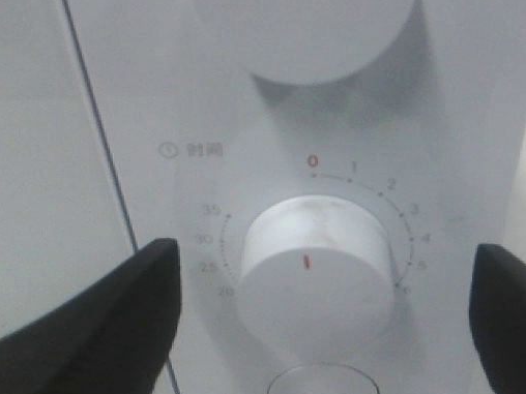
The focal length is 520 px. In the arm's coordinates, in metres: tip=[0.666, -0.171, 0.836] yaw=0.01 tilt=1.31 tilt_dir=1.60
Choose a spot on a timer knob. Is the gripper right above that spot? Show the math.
Timer knob: at (320, 280)
Where the gripper would land: (330, 277)
Offset right in the picture ≈ -0.002 m
Offset up in the picture ≈ -0.004 m
Picture right, in the arm's axes = (cos(yaw), sin(yaw)) = (cos(0.01), sin(0.01)) = (1.000, 0.010)
Picture up, in the arm's axes = (-sin(yaw), cos(yaw)) = (-0.010, 1.000)
Move = offset right × picture right + offset up × picture up = -0.002 × (1.000, 0.010) + (-0.004) × (-0.010, 1.000) = (-0.002, -0.004) m
Goal = tip + move = (0.666, -0.171) + (-0.002, -0.004) = (0.664, -0.175) m
Length of the move = √((-0.002)² + (-0.004)²) = 0.004 m
Lined up (within 0.02 m)? 0.004 < 0.02, so yes
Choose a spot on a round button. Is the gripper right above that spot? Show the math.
Round button: at (322, 390)
Where the gripper would land: (330, 277)
Offset right in the picture ≈ -0.006 m
Offset up in the picture ≈ 0.007 m (measured in the arm's xy plane; from this camera angle, the point appears below the landing spot)
Picture right, in the arm's axes = (cos(yaw), sin(yaw)) = (cos(0.01), sin(0.01)) = (1.000, 0.010)
Picture up, in the arm's axes = (-sin(yaw), cos(yaw)) = (-0.010, 1.000)
Move = offset right × picture right + offset up × picture up = -0.006 × (1.000, 0.010) + 0.007 × (-0.010, 1.000) = (-0.006, 0.007) m
Goal = tip + move = (0.666, -0.171) + (-0.006, 0.007) = (0.660, -0.164) m
Length of the move = √((-0.006)² + 0.007²) = 0.009 m
Lined up (within 0.02 m)? 0.009 < 0.02, so yes
